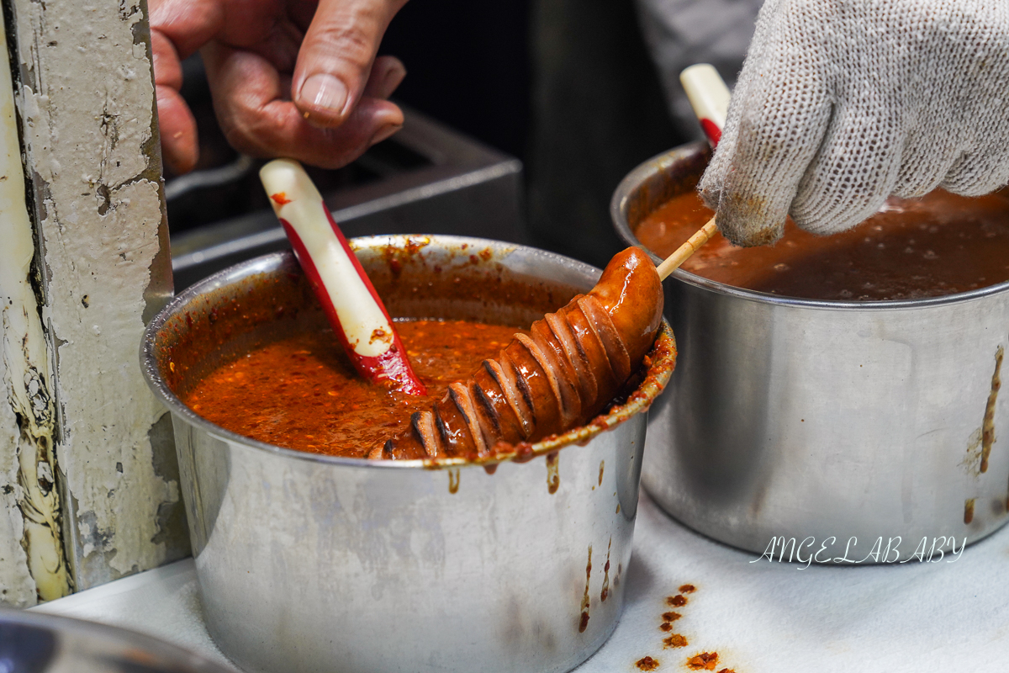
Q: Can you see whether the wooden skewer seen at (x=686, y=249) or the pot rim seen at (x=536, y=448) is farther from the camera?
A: The wooden skewer
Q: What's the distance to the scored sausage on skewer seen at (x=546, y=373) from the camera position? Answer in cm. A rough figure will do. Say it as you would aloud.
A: Forty-four centimetres
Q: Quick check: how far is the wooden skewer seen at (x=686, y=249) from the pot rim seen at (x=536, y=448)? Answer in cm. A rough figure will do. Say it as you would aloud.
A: Ten centimetres
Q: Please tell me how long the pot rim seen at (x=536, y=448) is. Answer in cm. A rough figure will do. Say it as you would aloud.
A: Fifteen centimetres
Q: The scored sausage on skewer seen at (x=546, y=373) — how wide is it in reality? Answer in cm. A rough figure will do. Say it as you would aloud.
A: Three centimetres
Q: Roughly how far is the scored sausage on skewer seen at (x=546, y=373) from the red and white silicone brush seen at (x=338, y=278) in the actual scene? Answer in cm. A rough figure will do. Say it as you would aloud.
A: Ten centimetres
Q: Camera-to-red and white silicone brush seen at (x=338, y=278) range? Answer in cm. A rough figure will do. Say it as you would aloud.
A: Fifty centimetres
